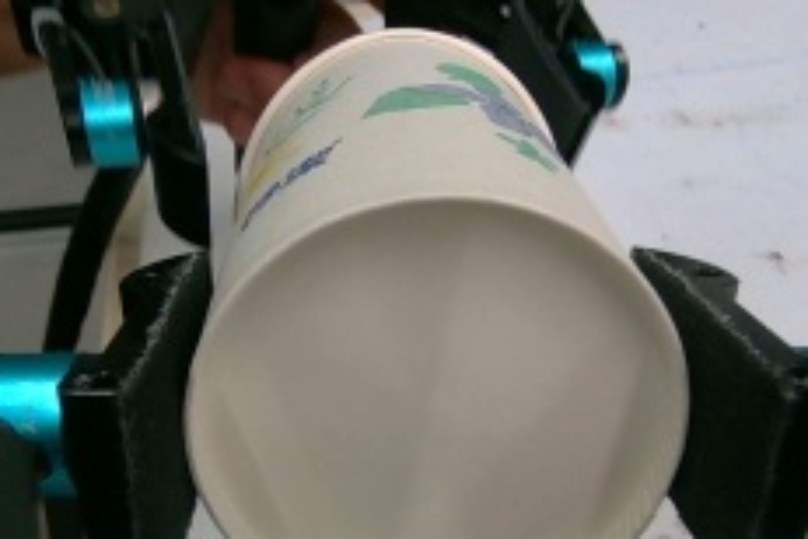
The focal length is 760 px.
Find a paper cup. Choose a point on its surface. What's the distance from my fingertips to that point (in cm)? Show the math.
Where the fingertips would meet: at (419, 393), depth: about 11.2 cm
Paper cup: at (435, 404), depth: about 8.0 cm
Ahead = object depth - fingertip depth = 8.0 - 11.2 = -3.2 cm
Right of the fingertips: about -0.1 cm
Down from the fingertips: about -0.1 cm
Distance = sqrt(ahead^2 + right^2 + down^2) = sqrt((-3.2)^2 + (-0.1)^2 + (-0.1)^2) = 3.2 cm
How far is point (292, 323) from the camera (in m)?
0.077
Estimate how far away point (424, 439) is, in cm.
8.2
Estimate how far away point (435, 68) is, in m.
0.114
